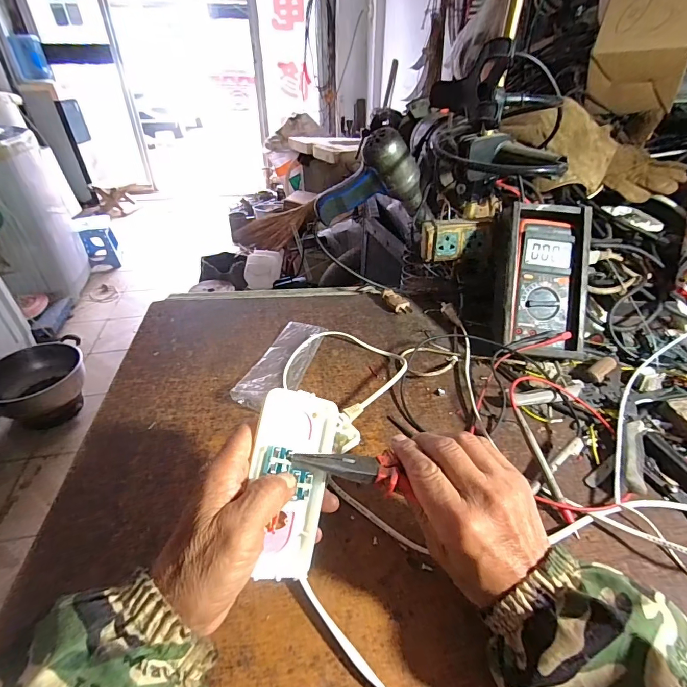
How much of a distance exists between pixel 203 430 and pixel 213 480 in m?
0.187

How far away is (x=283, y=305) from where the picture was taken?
0.638 meters

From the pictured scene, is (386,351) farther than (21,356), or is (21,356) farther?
(21,356)

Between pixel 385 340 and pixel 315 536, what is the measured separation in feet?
1.095

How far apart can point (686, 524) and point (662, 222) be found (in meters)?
0.486

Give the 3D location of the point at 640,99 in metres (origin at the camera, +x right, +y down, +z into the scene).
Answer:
(0.554, -0.456, 0.732)

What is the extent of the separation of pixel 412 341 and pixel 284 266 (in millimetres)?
1705

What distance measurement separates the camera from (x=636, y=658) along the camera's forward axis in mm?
213

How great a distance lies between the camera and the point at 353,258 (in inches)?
72.26

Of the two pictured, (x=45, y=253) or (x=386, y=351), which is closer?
(x=386, y=351)

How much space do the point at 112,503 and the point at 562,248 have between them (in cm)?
60.8

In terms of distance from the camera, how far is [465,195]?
594mm

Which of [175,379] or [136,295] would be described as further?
[136,295]

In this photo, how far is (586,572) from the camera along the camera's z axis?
0.258 metres

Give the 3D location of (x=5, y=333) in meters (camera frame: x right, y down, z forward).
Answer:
(-1.293, -0.040, 1.501)

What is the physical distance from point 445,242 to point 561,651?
0.484m

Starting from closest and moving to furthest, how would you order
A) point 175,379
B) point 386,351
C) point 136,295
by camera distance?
point 175,379 → point 386,351 → point 136,295

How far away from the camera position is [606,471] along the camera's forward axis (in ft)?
1.334

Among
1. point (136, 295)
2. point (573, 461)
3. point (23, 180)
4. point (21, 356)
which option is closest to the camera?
point (573, 461)

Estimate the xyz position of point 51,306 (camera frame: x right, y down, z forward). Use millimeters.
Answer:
(-1437, -182, 1927)

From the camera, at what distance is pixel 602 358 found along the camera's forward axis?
54.5 cm

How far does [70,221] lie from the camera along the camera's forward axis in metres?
2.204

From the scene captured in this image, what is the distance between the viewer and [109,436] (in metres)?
0.409
